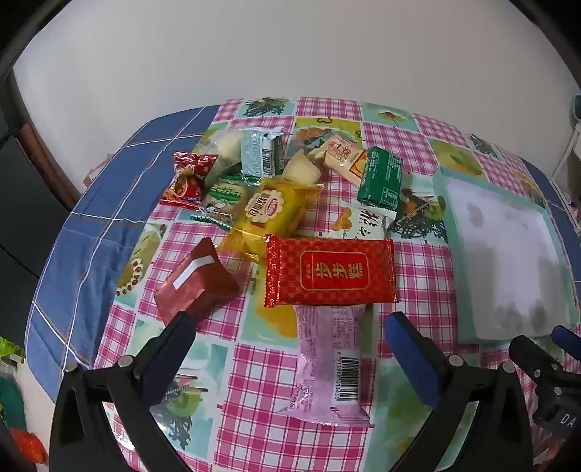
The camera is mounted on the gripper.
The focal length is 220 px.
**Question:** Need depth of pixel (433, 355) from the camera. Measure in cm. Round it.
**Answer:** about 7 centimetres

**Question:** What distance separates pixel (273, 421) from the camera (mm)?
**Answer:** about 143 millimetres

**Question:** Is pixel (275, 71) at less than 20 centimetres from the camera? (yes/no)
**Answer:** no

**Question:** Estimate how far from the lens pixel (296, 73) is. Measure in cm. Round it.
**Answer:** about 36 centimetres

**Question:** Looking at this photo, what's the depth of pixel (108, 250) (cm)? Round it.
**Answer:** about 24 centimetres

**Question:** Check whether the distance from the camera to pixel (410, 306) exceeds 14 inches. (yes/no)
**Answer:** no

